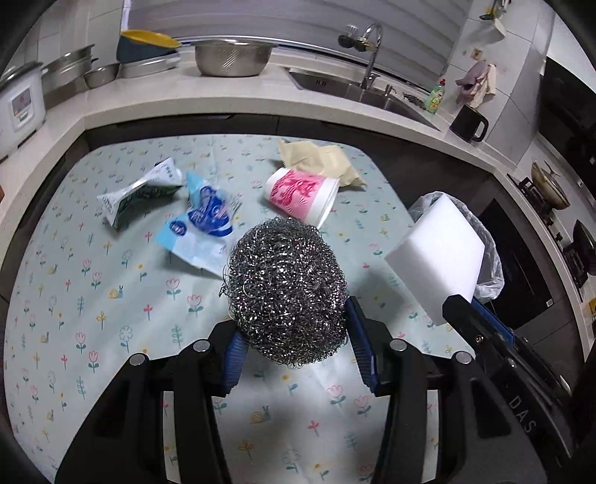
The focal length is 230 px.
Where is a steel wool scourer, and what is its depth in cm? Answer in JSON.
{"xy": [287, 286], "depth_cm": 9.9}
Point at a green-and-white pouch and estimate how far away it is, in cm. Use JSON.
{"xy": [141, 194], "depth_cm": 25.3}
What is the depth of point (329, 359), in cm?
20.0
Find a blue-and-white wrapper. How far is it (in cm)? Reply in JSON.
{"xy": [205, 231], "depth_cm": 22.0}
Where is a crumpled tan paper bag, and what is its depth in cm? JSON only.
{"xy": [320, 159], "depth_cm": 32.5}
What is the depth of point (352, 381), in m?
0.19
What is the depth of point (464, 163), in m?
0.70
